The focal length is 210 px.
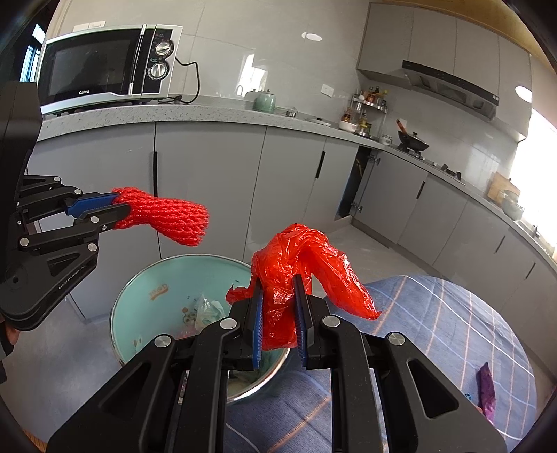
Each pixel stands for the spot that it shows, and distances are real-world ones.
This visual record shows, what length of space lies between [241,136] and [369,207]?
1.428 meters

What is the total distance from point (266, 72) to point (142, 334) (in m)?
1.494

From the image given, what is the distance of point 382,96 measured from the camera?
1719 mm

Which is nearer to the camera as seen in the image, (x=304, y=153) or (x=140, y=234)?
(x=140, y=234)

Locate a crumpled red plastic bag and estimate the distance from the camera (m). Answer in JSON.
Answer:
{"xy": [300, 258], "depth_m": 0.127}

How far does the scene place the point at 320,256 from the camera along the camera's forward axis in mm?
126

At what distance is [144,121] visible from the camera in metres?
0.413

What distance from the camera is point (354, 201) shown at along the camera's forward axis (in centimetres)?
182.9

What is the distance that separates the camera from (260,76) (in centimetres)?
114.3

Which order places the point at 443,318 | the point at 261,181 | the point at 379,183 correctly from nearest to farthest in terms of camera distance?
the point at 443,318 < the point at 261,181 < the point at 379,183

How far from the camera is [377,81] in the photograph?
1.755 metres

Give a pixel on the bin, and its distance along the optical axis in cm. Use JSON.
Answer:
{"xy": [153, 289], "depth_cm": 27.7}

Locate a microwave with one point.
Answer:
[104, 69]

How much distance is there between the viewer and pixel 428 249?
1.424 meters

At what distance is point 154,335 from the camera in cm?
28.1

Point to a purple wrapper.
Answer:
(486, 387)

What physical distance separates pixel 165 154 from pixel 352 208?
1675 mm

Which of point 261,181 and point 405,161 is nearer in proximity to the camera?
point 261,181

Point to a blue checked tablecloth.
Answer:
(452, 331)

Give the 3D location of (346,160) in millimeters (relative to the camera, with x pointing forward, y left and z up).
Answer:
(1225, -435, 420)

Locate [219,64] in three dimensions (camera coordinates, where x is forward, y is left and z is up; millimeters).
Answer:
(935, 317, 931)

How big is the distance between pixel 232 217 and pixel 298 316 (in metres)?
0.788
